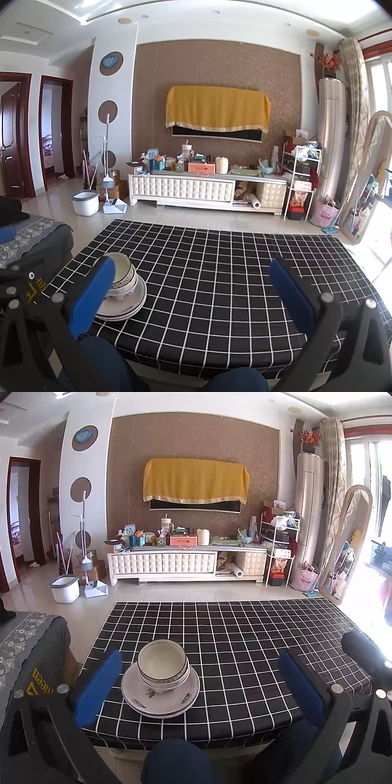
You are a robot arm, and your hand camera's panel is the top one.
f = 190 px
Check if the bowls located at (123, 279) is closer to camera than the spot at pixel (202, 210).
yes
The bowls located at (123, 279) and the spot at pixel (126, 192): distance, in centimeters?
206.0 cm
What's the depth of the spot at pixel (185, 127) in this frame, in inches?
79.1 in
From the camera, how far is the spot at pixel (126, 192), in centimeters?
226.4 cm
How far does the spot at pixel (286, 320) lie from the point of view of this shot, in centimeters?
36.3 cm
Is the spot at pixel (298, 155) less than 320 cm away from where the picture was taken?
yes
